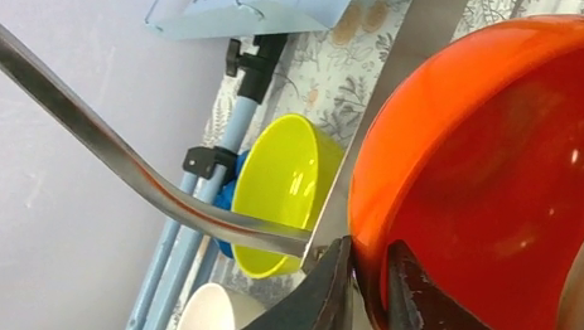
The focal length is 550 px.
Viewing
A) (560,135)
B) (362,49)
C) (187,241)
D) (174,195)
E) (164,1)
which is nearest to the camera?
(560,135)

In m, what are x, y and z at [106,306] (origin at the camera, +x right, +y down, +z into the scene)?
(-0.234, 0.182, 0.732)

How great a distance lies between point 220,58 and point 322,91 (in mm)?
296

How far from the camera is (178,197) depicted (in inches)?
9.39

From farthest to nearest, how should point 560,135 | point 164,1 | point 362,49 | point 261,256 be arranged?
point 164,1
point 362,49
point 261,256
point 560,135

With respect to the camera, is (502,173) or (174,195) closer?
(502,173)

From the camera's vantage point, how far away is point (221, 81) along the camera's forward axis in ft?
2.383

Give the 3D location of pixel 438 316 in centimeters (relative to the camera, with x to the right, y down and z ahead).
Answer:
(2.4, 2.5, 8.8)

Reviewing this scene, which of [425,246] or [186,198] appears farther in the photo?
[186,198]

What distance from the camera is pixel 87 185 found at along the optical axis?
0.693 m

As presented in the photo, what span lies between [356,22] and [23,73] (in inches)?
11.46

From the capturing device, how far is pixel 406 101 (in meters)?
0.135

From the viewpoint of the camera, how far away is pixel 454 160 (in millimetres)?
166

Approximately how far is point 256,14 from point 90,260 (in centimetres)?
47.4

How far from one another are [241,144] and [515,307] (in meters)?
0.365

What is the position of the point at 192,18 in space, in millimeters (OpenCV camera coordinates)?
(-82, -124, 483)

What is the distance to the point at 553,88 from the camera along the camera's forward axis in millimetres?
155

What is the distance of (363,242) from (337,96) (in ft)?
1.029

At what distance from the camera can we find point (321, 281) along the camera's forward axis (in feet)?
0.361

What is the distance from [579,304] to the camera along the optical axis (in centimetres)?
8.7

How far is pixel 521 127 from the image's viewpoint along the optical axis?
0.164 meters

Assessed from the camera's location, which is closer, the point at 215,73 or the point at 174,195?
the point at 174,195

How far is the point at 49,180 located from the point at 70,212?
4.4 centimetres
